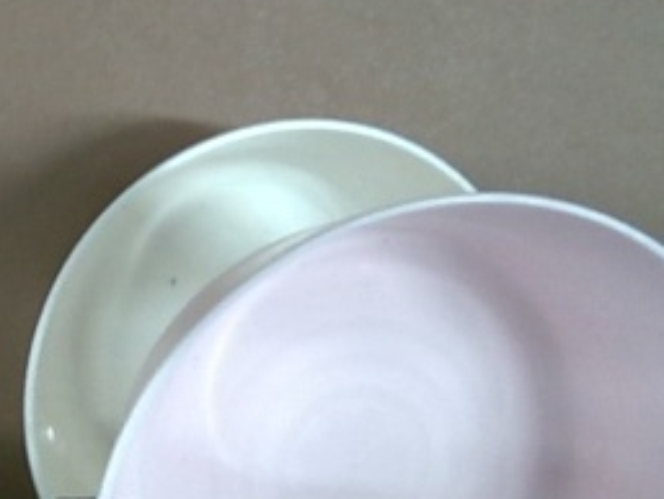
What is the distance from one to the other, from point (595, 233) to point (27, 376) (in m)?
0.137

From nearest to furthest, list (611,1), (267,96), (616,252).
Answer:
(616,252) → (267,96) → (611,1)

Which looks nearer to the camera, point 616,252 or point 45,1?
point 616,252

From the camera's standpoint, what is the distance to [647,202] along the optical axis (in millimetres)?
293

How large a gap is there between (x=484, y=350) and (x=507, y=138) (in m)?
0.090

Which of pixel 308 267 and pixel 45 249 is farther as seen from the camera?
pixel 45 249

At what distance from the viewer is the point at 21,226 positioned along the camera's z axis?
0.229 metres

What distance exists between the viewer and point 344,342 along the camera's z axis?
19.5cm

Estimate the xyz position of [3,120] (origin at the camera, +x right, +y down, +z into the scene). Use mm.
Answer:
(-76, -30, 224)

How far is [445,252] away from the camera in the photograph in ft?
0.617

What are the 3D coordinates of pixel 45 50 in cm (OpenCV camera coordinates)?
(-6.7, -4.6, 22.5)

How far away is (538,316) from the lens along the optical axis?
0.193 meters

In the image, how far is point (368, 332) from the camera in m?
0.195

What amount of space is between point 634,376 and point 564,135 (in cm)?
10.5

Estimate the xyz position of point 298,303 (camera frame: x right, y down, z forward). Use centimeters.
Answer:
(-0.7, 1.0, 18.9)

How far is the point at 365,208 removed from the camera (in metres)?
0.242

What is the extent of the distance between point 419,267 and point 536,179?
9.7cm

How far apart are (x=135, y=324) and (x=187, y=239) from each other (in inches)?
0.91

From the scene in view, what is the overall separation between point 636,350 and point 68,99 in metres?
0.133

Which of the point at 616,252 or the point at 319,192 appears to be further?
the point at 319,192

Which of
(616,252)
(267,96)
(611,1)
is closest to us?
(616,252)

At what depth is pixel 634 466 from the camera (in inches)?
7.62

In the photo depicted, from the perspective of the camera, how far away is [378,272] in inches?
7.52
